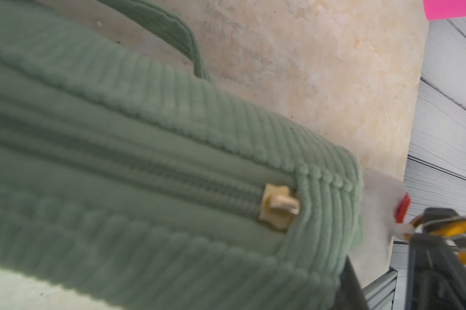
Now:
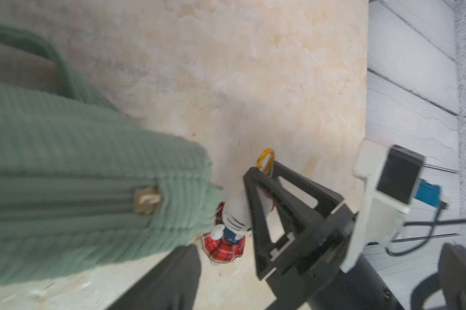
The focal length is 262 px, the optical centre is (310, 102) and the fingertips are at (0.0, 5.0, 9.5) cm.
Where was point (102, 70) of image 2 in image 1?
[246, 57]
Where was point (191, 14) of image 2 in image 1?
[303, 17]
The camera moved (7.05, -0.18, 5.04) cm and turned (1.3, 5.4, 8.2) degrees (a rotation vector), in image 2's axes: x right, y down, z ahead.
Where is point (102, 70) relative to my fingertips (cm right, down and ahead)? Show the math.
Match in image 1: (246, 57)
Lens distortion: small
Without the rotation = (246, 57) rotated by (-1.3, -5.4, -8.2) degrees = (214, 73)
Shift in x = 214 − 102 = 112 px
Pixels from centre = 214 − 310 = -96 px
Depth = (focal length × move right − pixels from centre × move ahead) / shift = (262 × 7.05 − (-96) × 5.04) / 112 = (1847.1 − (-483.84)) / 112 = 2330.94 / 112 = 20.8 cm
Right of the camera ≈ -16.6 cm
Down from the camera ≈ -2.4 cm
From the fingertips = (right, down, depth) − fingertips = (-16.6, -2.4, 20.8) − (0.0, 5.0, 9.5) = (-16.6, -7.4, 11.3) cm
Between the fingers? no
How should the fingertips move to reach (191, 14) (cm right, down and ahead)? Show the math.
Match in image 1: (303, 17)
Lens distortion: small
Without the rotation = (303, 17) rotated by (-1.3, -5.4, -8.2) degrees = (267, 26)
Shift in x = 267 − 191 = 76 px
Pixels from centre = 267 − 310 = -43 px
Depth = (focal length × move right − pixels from centre × move ahead) / shift = (262 × 7.05 − (-43) × 5.04) / 76 = (1847.1 − (-216.72)) / 76 = 2063.82 / 76 = 27.2 cm
Right of the camera ≈ -12.4 cm
Down from the camera ≈ -8.6 cm
From the fingertips = (right, down, depth) − fingertips = (-12.4, -8.6, 27.2) − (0.0, 5.0, 9.5) = (-12.4, -13.6, 17.7) cm
Between the fingers? no
